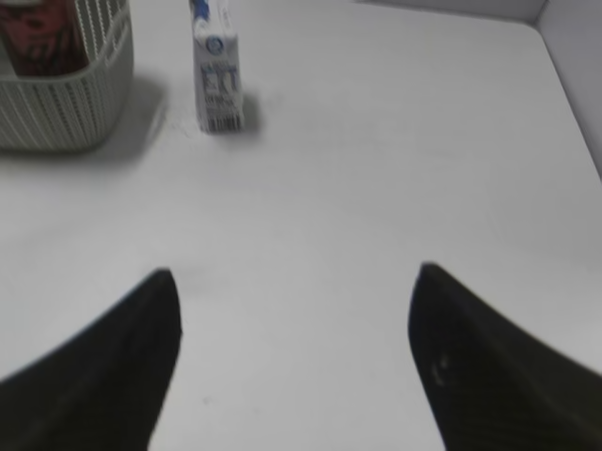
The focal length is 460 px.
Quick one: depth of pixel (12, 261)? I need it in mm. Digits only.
345
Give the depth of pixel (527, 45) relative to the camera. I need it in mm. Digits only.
581
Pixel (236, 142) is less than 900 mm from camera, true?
yes
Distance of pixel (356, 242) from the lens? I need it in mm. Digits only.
375
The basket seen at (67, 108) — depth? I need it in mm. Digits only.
369
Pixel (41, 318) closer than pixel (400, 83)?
yes
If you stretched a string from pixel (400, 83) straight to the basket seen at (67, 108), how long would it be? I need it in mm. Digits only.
335
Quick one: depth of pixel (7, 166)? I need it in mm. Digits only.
402
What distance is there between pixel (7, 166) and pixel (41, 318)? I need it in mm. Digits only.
159
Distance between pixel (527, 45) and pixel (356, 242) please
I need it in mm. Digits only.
389
